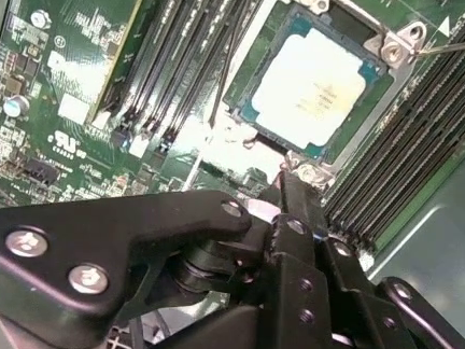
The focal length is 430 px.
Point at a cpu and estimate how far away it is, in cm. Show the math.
Pixel: (309, 84)
Opposite edges: (280, 134), (338, 45)
Apparent span = √((338 − 280)² + (134 − 45)²) = 106 px
Physical span ≈ 4.9 cm
Depth = focal length × physical span / apparent span = 430 × 4.9 / 106 = 19.9 cm
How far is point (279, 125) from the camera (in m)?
0.210
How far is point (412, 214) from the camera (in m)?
0.241
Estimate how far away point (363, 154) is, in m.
0.223
